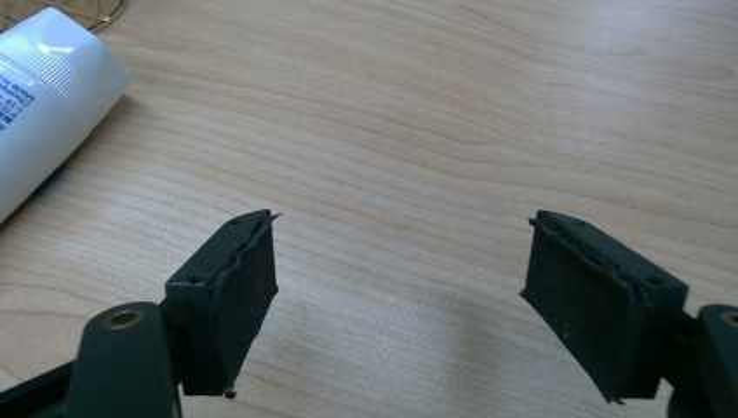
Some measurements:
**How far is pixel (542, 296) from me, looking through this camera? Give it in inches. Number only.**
4

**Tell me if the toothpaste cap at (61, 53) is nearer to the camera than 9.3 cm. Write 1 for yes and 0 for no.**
0

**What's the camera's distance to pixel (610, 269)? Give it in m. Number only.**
0.07

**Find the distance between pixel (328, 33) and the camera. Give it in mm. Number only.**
195

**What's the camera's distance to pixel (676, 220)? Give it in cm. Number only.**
14

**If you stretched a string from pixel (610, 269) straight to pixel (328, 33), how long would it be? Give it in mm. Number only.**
175

